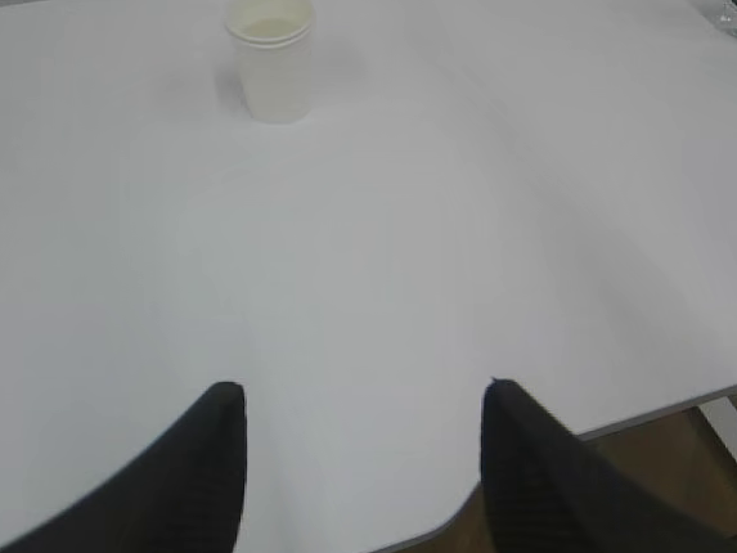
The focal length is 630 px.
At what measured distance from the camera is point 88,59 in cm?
57.5

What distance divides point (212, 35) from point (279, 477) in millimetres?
436

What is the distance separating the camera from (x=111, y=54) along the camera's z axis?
58.1 centimetres

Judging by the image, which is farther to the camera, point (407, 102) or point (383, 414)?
point (407, 102)

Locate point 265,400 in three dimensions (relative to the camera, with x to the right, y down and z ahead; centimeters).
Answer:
(-6.2, 7.5, 38.2)

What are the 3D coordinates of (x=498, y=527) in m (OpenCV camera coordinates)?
(0.022, 0.043, 0.109)

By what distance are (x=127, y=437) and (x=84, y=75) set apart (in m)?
0.356

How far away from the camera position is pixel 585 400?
1.268ft

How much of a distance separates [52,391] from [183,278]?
106 mm

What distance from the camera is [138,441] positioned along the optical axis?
0.365 meters

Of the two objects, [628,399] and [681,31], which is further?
[681,31]

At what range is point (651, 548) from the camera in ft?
0.225

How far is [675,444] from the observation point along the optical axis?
1.091 metres

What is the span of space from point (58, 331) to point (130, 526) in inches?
14.75

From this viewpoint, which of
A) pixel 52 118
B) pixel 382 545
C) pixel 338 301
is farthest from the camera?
pixel 52 118

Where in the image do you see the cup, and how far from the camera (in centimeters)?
(273, 52), 46.5 centimeters

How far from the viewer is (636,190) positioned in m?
0.491

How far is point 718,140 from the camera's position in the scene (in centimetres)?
52.6
